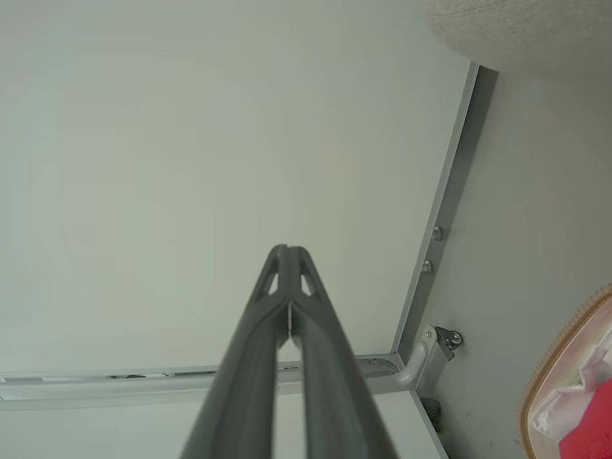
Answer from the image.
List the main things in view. gripper, white board on a wheeled metal frame, basket with red and white contents, beige rounded object, floor
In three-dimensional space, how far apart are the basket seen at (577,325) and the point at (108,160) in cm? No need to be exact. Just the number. 75
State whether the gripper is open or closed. The gripper is closed, with its fingertips together.
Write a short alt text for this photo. A grey gripper in front of a large white board on a wheeled stand, with part of a basket at the edge of the view.
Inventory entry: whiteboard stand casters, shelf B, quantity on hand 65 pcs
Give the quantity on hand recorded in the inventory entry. 65 pcs
